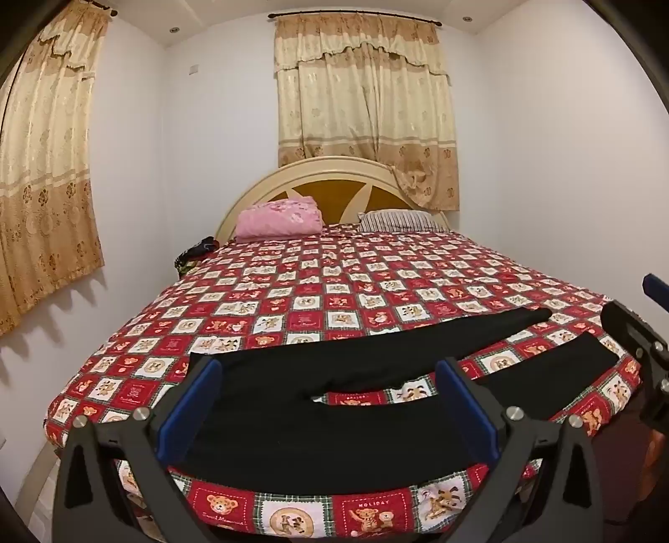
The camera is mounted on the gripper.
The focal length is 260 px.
Query: Is the distance from the camera to the printed cotton-like bedspread at (335, 284) greater than the distance to the surface at (474, 361)? Write 1 for yes and 0 for no. If it isn't there, say "n/a".
Result: 1
Query: What distance separates the surface at (148, 145) from the surface at (166, 371)? I need it in millimetres. A rough figure will do.
Result: 1982
Query: What's the depth of the surface at (528, 254) in this frame? I need it in millimetres. A rough figure will do.
Result: 1506
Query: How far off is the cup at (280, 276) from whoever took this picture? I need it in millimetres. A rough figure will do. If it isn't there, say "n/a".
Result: n/a
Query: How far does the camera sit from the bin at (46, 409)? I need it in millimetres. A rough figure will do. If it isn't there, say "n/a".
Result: n/a
